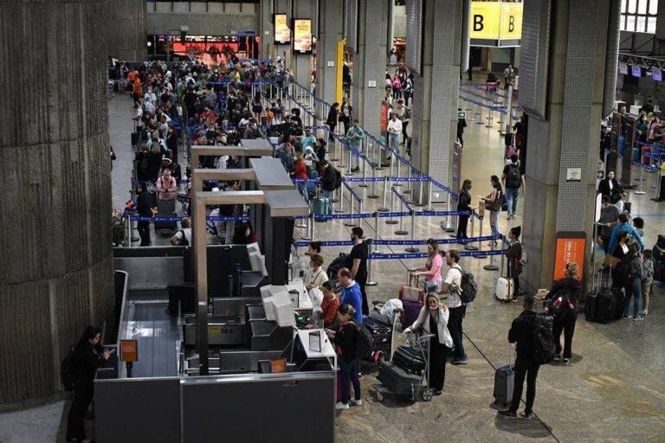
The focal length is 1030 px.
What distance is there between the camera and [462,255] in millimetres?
20078

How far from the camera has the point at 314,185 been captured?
75.2 ft

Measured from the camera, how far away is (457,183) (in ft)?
75.4

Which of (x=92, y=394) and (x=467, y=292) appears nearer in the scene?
(x=92, y=394)

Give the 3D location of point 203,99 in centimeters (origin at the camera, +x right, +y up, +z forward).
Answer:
(-455, 433, 3634)

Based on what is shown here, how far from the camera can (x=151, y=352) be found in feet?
47.4

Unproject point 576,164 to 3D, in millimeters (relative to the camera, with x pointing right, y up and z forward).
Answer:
(3956, 921, 16688)

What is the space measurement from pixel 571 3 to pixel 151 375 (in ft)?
28.1

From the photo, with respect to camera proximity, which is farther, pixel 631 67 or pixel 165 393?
pixel 631 67

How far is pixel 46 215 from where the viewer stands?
12352mm

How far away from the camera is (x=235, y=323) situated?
47.4ft

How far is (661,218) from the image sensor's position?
23641 millimetres

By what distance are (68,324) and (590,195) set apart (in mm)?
8705

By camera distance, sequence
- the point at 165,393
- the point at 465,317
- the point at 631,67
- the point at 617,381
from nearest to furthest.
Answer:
the point at 165,393 < the point at 617,381 < the point at 465,317 < the point at 631,67

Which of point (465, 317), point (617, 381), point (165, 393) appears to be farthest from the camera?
point (465, 317)

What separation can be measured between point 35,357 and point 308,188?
11021 mm

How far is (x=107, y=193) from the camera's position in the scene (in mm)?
13500

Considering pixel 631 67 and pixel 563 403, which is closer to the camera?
pixel 563 403

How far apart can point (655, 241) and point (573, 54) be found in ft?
21.5

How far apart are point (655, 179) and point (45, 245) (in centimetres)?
2048

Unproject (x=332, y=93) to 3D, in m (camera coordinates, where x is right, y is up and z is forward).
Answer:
(0.02, 5.03, 40.25)

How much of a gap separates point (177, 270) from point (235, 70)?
109 feet

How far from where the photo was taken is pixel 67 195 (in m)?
12.6
